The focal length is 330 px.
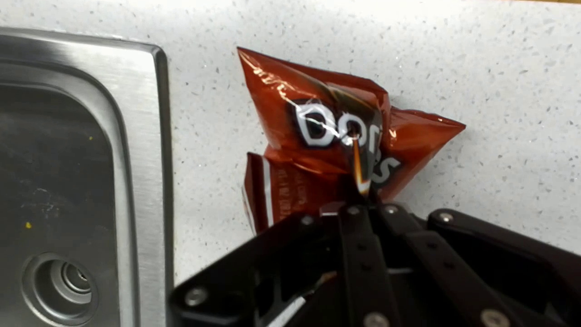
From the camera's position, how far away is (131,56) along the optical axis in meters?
0.226

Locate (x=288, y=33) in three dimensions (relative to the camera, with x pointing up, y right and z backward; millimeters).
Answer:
(87, -3, -221)

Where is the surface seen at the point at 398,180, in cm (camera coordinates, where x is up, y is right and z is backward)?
(-0.8, 5.2, -16.2)

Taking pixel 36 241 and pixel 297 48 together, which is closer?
pixel 297 48

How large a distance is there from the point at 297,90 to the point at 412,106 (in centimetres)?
11.1

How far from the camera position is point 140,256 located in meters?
0.257

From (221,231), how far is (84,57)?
0.157 m

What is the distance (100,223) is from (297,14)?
0.347 metres

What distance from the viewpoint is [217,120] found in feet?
0.786

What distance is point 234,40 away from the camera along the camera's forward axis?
0.226 m

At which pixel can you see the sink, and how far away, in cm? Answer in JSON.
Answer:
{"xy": [142, 90], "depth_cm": 23.0}

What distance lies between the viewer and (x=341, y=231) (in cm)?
10.9

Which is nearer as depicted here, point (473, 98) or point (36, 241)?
point (473, 98)

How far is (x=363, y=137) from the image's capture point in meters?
0.143

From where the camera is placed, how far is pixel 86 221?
40.6cm

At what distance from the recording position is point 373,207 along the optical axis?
0.131 m

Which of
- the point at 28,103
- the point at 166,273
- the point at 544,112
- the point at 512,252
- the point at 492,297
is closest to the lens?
the point at 492,297

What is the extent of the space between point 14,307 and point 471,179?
56.7cm
